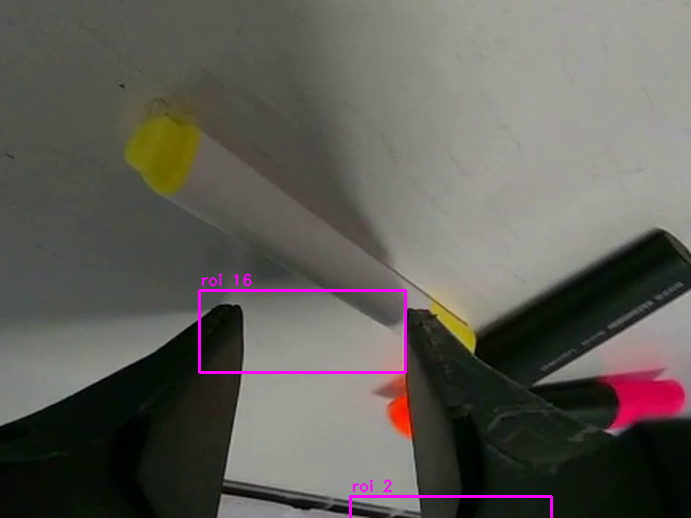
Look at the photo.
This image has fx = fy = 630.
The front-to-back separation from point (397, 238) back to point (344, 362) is 49 millimetres.
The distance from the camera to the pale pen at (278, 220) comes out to 123 millimetres.
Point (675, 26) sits 111 millimetres from the camera.
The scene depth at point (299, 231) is 128 millimetres.
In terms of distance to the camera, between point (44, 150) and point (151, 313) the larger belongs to point (151, 313).
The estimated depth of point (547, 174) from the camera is 138 millimetres.
